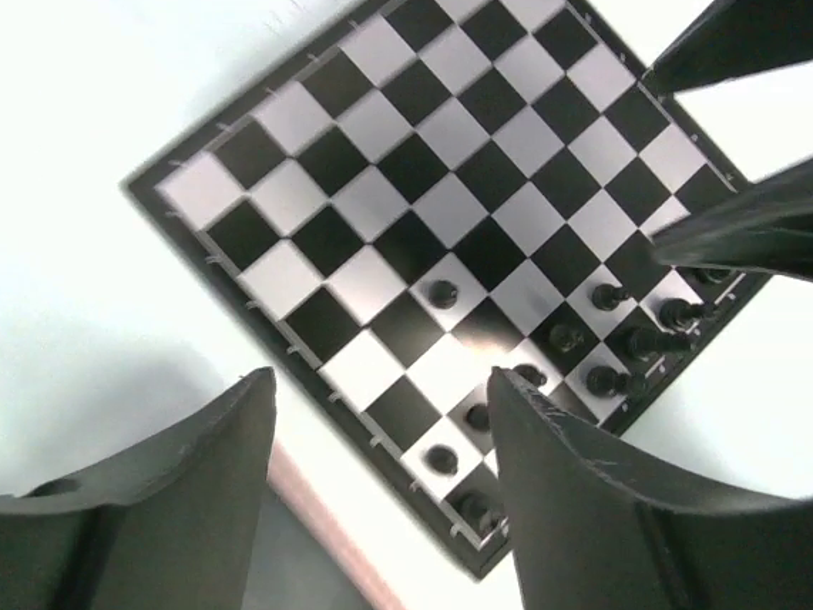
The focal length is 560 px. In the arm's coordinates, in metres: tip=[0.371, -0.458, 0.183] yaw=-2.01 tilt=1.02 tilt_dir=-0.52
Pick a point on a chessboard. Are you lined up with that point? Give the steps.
Chessboard: at (426, 208)
Where the gripper would land, going straight down: (351, 371)
Gap right in the image ≈ 0.041 m
Gap up in the image ≈ 0.088 m
Image right, in the arm's axes = (cos(yaw), sin(yaw)) = (cos(-2.01), sin(-2.01)) = (-0.425, -0.905)
Image up, in the arm's axes = (-sin(yaw), cos(yaw)) = (0.905, -0.425)
Move = gap right · image right + gap up · image up = 0.041 · (-0.425, -0.905) + 0.088 · (0.905, -0.425) = (0.062, -0.075) m
Goal = tip + move = (0.371, -0.458) + (0.062, -0.075) = (0.433, -0.533) m
Length of the move = √(0.062² + (-0.075)²) = 0.097 m
Lined up (within 0.02 m)? 0.097 ≥ 0.02, so no
